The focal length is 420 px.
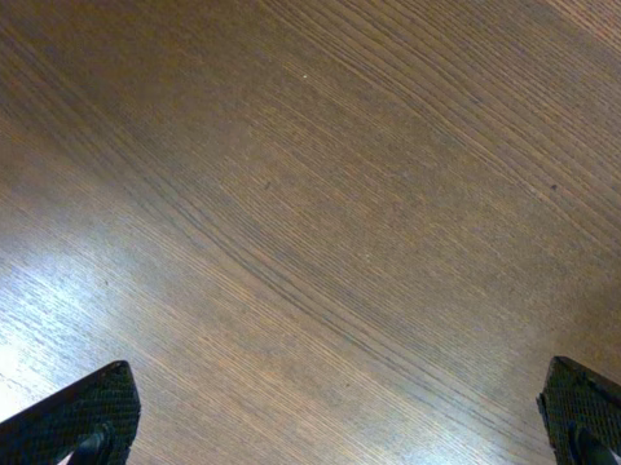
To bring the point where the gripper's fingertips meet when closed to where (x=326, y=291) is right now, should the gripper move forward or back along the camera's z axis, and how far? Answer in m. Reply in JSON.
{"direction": "forward", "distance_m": 0.218}

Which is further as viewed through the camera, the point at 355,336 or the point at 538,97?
the point at 355,336

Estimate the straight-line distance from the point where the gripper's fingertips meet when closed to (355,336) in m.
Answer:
0.226

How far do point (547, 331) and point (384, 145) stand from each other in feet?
0.586

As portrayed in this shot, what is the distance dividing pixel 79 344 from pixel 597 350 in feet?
1.315

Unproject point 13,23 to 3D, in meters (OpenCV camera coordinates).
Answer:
(-0.215, -0.152, 0.322)

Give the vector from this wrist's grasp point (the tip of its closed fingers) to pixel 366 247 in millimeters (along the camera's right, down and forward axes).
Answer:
(34, -23, 208)

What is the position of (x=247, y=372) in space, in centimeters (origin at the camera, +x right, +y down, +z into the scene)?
(-4.9, 11.0, 33.5)

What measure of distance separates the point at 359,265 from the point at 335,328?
52 millimetres

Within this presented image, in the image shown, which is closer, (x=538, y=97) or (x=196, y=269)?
(x=538, y=97)

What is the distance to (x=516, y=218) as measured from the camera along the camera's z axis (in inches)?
11.08

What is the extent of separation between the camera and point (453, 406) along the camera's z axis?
0.310m

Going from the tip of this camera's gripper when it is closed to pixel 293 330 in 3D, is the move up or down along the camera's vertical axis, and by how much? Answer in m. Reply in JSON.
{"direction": "down", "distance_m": 0.040}

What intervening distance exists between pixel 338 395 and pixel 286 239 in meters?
0.129

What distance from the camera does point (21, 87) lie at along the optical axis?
0.328 meters

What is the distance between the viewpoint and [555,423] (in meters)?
0.086

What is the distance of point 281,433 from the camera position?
33.8 cm

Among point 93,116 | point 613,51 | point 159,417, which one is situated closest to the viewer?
point 613,51

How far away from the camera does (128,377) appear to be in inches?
3.80

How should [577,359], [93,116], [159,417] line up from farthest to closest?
[159,417]
[93,116]
[577,359]

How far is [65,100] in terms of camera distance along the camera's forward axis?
1.064 feet

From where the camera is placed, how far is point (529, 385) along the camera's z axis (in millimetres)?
298

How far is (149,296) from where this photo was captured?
33.8 centimetres

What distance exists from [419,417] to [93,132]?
0.328 metres

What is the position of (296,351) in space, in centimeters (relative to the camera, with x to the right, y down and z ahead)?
(-1.0, 9.2, 32.5)

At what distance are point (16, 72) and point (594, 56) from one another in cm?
40.8

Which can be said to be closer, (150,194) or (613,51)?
(613,51)
